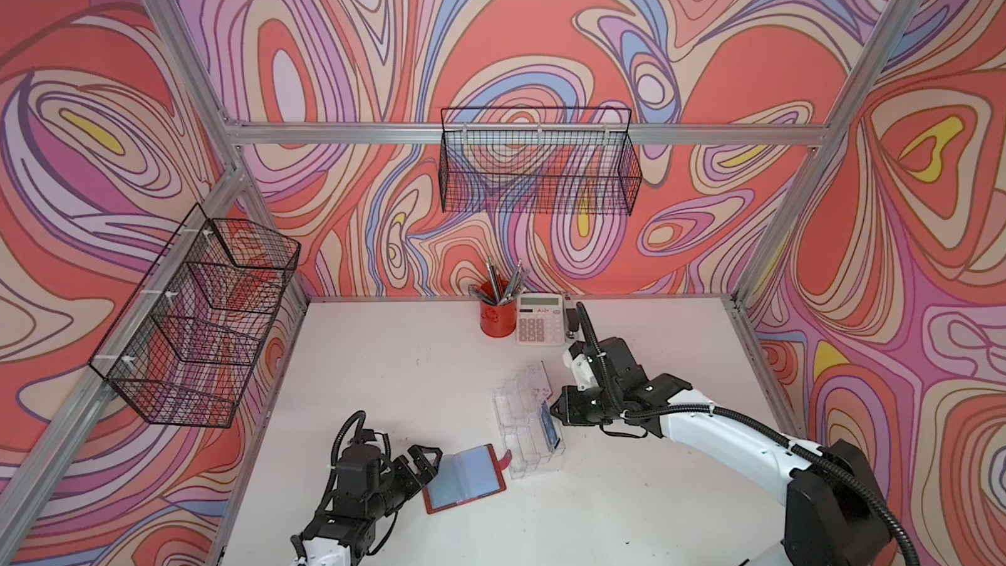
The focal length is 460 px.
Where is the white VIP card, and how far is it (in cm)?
(525, 370), 97.7 cm
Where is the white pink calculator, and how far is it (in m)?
(540, 316), 1.177 m
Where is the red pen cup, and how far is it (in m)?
(497, 321), 1.115 m
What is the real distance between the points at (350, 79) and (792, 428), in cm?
118.5
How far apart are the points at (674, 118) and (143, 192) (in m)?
0.971
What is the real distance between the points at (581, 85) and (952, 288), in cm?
69.9
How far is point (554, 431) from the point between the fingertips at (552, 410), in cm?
4.1
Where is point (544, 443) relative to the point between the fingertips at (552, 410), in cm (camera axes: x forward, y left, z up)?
2.6, 1.3, -6.9
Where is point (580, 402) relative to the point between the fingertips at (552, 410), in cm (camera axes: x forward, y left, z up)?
-10.3, -3.5, 2.8
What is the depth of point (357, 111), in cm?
91.5
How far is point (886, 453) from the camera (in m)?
0.794
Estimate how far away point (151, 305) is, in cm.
69.6
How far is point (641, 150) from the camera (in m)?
0.993
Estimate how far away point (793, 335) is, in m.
1.054
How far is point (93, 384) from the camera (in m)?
0.608
